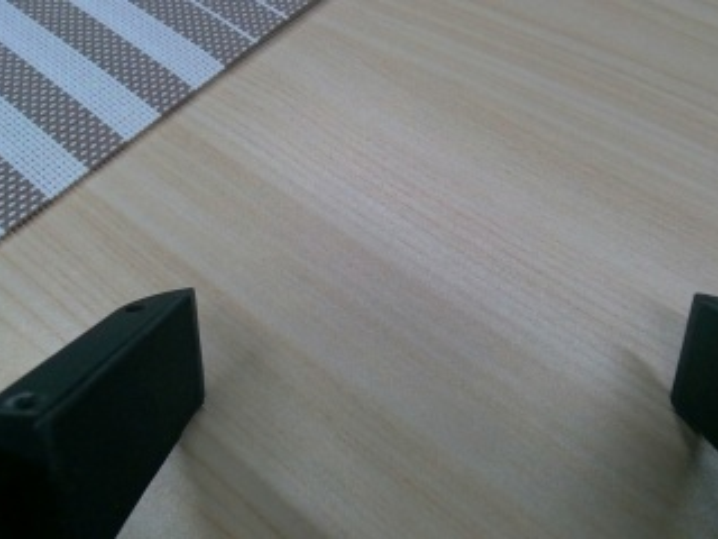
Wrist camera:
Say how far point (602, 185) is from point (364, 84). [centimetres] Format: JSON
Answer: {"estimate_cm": 7}
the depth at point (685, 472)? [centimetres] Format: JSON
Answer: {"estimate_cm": 9}
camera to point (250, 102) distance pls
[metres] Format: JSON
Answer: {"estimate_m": 0.14}
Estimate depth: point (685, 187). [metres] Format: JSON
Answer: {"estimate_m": 0.12}
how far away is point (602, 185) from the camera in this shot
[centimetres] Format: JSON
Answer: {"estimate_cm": 12}
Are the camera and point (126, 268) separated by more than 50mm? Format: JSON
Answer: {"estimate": true}
